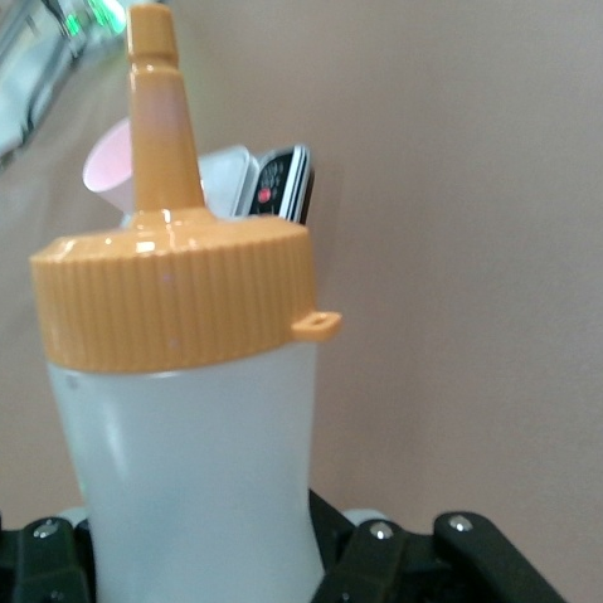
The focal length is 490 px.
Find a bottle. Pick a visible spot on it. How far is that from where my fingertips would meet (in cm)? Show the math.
Where the fingertips would meet: at (235, 481), depth ≈ 16.4 cm
Bottle: at (181, 324), depth ≈ 8.3 cm
Forward = object depth - fingertip depth = 8.3 - 16.4 = -8.1 cm
Right of the fingertips ≈ -0.4 cm
Down from the fingertips ≈ -5.6 cm
Straight-line distance = sqrt(forward^2 + right^2 + down^2) = sqrt((-8.1)^2 + (-0.4)^2 + (-5.6)^2) = 9.9 cm
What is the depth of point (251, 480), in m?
0.098
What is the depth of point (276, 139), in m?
0.492
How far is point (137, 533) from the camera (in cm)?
9.7
